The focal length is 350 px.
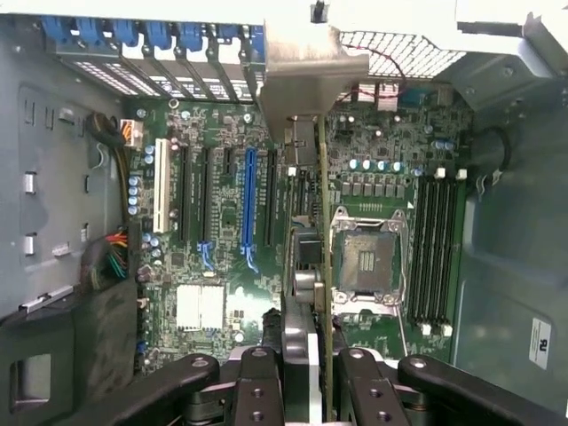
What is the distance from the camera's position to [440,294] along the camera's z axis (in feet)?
1.10

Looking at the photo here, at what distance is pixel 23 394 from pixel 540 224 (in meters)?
0.35

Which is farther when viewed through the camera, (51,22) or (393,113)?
(393,113)

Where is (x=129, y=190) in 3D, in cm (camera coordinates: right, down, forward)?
(-14.4, -2.5, 32.6)

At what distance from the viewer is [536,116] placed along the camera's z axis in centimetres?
24.0

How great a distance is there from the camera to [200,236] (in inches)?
12.99

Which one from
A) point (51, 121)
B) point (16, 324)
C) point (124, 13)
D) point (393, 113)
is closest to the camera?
point (124, 13)

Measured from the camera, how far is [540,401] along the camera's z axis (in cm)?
22.1

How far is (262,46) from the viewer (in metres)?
0.21

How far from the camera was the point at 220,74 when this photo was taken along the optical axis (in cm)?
24.7

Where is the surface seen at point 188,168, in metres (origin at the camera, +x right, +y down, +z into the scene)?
(-0.089, -0.046, 0.327)

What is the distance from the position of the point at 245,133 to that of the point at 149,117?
91 millimetres

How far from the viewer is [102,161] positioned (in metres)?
0.28

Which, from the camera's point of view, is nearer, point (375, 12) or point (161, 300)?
point (375, 12)

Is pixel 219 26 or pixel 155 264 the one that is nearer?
pixel 219 26

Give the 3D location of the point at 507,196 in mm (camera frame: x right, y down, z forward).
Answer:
(176, -16, 273)

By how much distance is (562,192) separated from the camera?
21.1cm

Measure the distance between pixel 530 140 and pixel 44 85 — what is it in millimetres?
331

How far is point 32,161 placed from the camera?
0.21 metres

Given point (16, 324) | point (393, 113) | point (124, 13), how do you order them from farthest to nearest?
1. point (393, 113)
2. point (16, 324)
3. point (124, 13)

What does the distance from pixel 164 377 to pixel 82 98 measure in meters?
0.25

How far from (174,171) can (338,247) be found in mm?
172

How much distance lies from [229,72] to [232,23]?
0.06 meters
